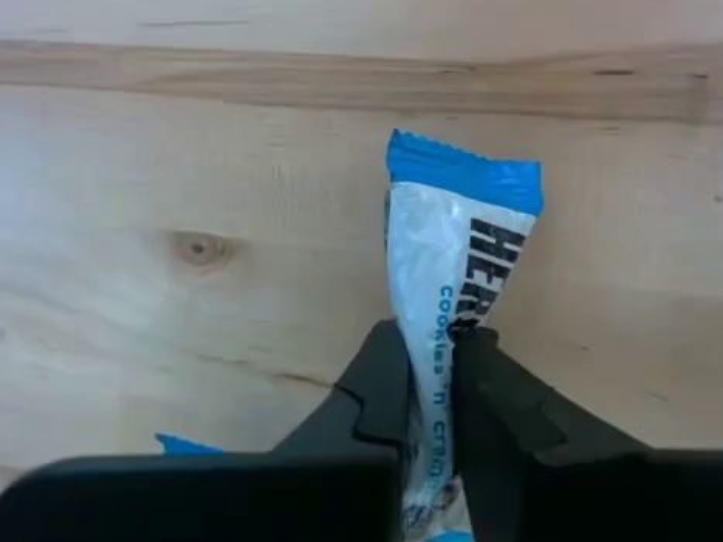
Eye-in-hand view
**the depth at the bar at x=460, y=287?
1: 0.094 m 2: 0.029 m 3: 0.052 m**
1

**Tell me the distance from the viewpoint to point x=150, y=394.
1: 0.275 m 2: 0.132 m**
2

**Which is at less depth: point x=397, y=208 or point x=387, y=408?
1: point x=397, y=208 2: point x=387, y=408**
2

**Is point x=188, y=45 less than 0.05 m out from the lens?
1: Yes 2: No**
2

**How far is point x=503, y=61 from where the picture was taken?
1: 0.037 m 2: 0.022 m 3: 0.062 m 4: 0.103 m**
4

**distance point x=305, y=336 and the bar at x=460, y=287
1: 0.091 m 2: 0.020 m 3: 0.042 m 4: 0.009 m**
3

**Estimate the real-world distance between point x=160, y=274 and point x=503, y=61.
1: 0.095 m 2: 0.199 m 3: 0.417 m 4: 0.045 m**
1

